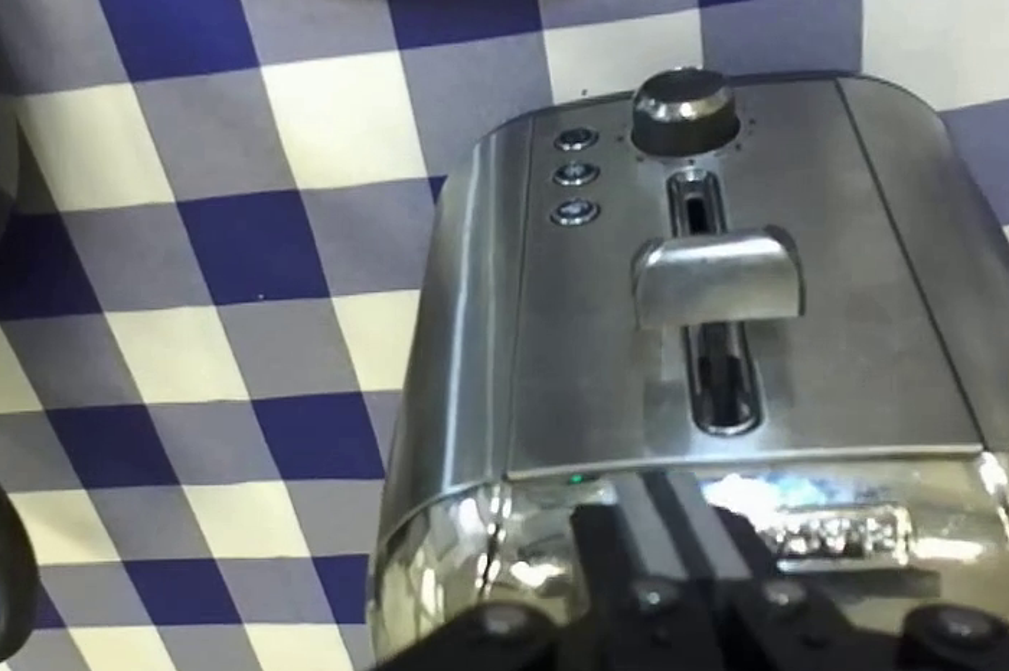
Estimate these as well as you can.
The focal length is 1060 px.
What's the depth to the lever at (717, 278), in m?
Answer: approximately 0.198 m
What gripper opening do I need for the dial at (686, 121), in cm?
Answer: approximately 2.4 cm
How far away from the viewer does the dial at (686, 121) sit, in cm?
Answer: approximately 25.3 cm
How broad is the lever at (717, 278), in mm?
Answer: approximately 17 mm
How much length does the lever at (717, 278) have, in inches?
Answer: approximately 1.2 in
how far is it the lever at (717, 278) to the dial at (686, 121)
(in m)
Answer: approximately 0.072 m
